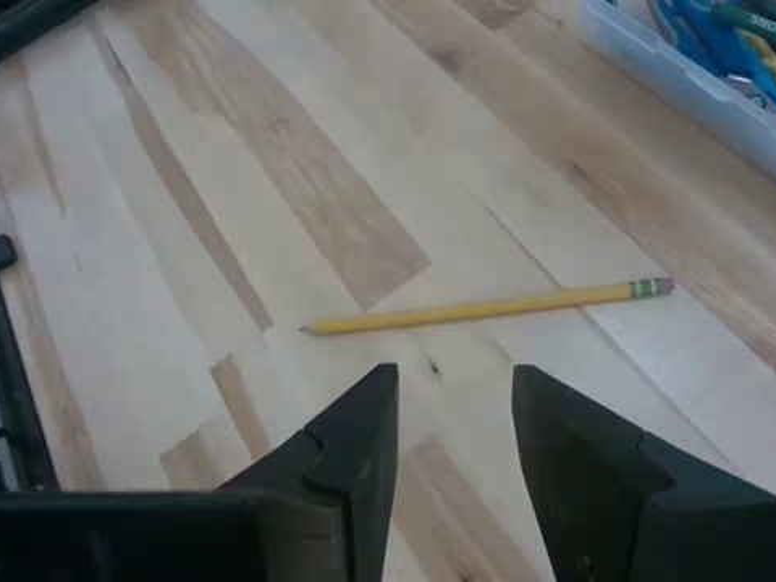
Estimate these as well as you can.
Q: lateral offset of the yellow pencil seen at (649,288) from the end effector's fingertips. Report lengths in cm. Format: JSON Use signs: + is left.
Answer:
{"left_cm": -10.9}
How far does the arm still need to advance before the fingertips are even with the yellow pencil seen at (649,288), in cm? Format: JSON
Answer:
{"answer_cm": 14.6}
